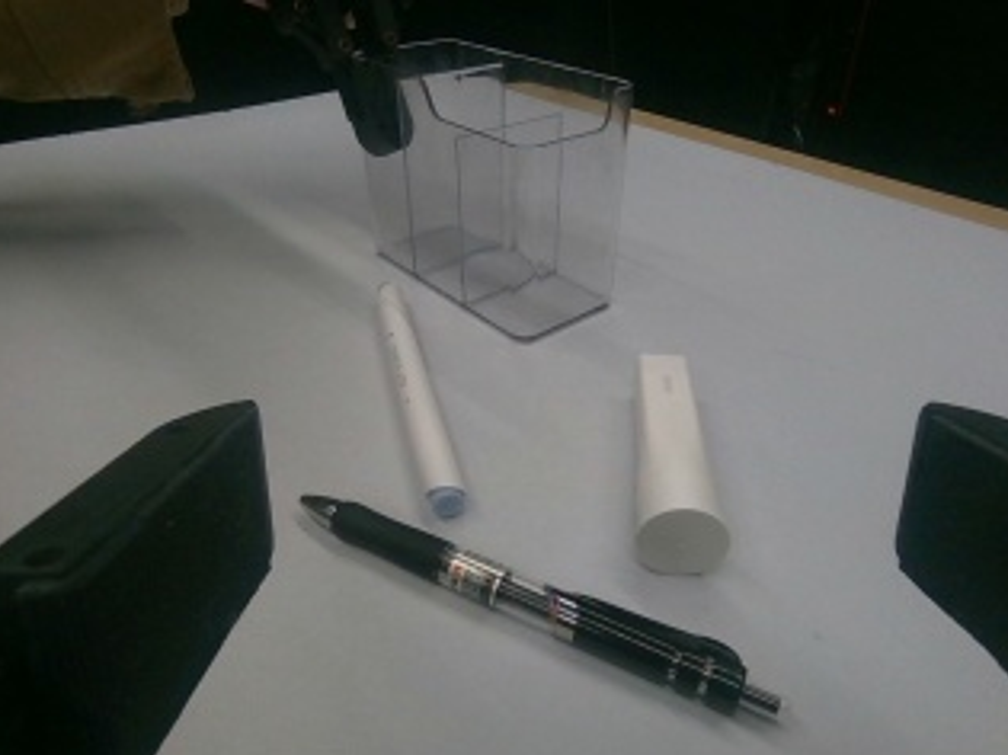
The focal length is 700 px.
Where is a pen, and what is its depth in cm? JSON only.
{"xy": [680, 660], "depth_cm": 17.0}
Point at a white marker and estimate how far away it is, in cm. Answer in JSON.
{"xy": [440, 475], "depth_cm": 22.1}
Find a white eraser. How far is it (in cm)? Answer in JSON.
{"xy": [680, 526], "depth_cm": 19.2}
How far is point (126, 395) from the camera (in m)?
0.274
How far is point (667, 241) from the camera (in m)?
0.396
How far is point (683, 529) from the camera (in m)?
0.193
